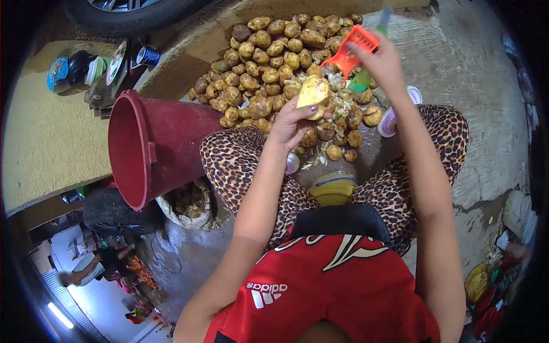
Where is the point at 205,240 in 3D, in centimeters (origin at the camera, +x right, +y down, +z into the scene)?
(-49.1, 50.8, 113.6)

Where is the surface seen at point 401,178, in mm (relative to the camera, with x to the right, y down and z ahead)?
(255, 16, 286)

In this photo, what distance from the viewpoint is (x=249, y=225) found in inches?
13.24

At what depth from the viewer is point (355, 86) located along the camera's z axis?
59.5 centimetres

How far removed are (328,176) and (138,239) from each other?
6.550ft

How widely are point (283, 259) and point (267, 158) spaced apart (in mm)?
187

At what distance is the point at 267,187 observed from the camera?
34.1 cm

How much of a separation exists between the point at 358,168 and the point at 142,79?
110.6cm

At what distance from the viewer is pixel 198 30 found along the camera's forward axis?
1.495 feet

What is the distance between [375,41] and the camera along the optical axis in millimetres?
177

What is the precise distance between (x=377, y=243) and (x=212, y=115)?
2.511 feet

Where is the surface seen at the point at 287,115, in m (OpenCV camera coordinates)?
(0.024, -0.096, 0.302)

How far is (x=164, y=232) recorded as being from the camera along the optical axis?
1.304m

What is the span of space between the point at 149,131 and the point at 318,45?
644mm

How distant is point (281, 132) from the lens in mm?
315

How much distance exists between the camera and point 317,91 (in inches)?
11.03

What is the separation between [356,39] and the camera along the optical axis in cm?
20.1

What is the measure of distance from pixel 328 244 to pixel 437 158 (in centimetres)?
22.0
